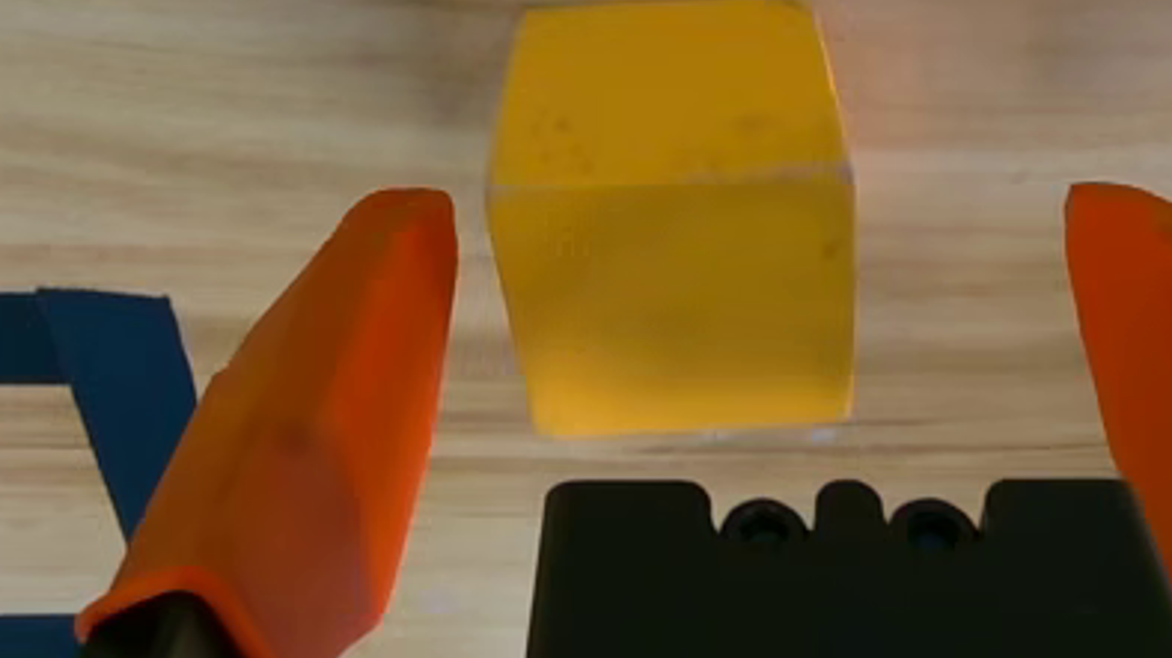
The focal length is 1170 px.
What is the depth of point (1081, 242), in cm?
14.6
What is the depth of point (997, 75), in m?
0.163
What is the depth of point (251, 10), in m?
0.151
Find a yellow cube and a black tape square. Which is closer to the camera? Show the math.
Yellow cube: at (673, 212), depth ≈ 12.2 cm
Black tape square: at (90, 376), depth ≈ 18.7 cm
Comparison: 12.2 < 18.7
Answer: yellow cube
